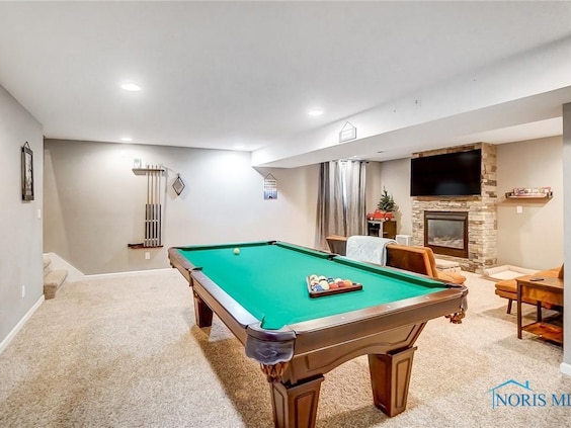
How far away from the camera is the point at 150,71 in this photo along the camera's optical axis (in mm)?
2405

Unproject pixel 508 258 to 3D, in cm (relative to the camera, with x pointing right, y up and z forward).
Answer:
(397, -79, 571)

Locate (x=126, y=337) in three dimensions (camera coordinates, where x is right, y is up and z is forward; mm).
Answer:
(-1523, -1178, 2933)

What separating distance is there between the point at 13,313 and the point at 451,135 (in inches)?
188

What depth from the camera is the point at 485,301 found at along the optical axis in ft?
13.6

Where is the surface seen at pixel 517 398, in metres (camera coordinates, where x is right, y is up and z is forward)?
(1.53, -1.21, 2.11)

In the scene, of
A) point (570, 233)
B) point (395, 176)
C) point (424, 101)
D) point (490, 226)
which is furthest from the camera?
point (395, 176)

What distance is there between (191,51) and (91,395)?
7.88 feet

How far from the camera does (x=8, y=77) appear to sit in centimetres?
248

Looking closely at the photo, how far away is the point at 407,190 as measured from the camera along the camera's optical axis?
740 cm

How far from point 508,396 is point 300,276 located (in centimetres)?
158

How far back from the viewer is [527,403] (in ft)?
6.78

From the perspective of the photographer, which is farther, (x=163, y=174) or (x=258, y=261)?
(x=163, y=174)

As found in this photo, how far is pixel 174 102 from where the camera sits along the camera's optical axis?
3167mm

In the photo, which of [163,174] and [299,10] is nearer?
[299,10]

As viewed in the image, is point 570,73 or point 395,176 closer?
point 570,73

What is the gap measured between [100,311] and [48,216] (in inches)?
89.3

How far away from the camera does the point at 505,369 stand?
2.46m

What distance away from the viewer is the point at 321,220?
7.03m

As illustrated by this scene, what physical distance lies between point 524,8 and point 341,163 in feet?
18.4

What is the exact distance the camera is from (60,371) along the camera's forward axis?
2.31 m

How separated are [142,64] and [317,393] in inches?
96.1

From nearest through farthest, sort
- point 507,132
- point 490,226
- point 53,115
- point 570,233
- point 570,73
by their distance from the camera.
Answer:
point 570,73 < point 570,233 < point 53,115 < point 507,132 < point 490,226
